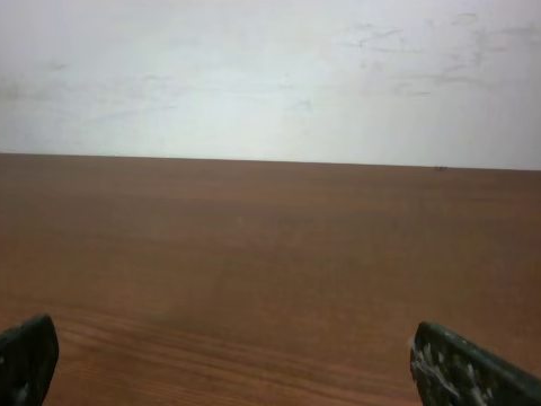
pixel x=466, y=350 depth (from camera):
79 millimetres
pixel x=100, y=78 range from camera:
624 millimetres
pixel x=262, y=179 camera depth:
579 millimetres
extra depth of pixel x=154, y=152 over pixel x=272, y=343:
376 millimetres
